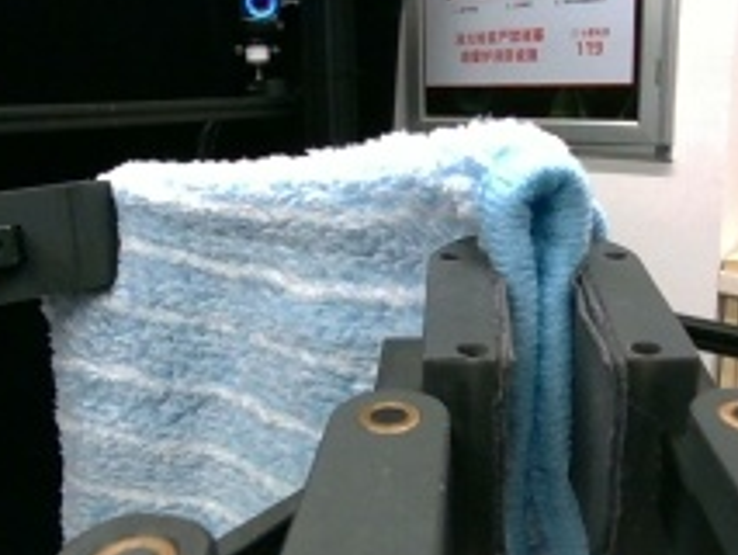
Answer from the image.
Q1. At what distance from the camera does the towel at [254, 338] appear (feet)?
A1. 0.6 ft

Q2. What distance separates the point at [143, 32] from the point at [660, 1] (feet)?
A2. 3.0 ft

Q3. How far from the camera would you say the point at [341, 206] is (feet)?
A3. 0.5 ft

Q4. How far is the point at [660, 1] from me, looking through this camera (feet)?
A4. 4.2 ft

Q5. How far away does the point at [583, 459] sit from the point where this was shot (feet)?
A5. 0.3 ft

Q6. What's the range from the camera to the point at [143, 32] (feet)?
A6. 4.5 ft

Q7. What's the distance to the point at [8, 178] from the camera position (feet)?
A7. 4.2 ft

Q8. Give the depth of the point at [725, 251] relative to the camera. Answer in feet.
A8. 4.3 ft

